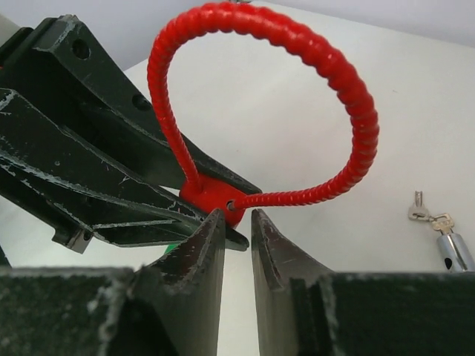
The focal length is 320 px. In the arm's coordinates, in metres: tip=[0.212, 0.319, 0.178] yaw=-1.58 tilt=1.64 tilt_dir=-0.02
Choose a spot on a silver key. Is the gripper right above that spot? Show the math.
Silver key: at (417, 211)
Where the gripper would land: (236, 216)
Offset right in the picture ≈ 0.159 m
Offset up in the picture ≈ 0.111 m
Picture right, in the arm's axes = (cos(yaw), sin(yaw)) = (cos(-1.58), sin(-1.58)) = (-0.009, -1.000)
Picture up, in the arm's axes = (-sin(yaw), cos(yaw)) = (1.000, -0.009)
Move = offset right * picture right + offset up * picture up = 0.159 * (-0.009, -1.000) + 0.111 * (1.000, -0.009) = (0.110, -0.160) m
Target = tip + move = (0.212, 0.319) + (0.110, -0.160) = (0.322, 0.159) m
Length of the move = sqrt(0.110^2 + (-0.160)^2) = 0.194 m
Lined up (within 0.02 m)? 0.194 >= 0.02, so no
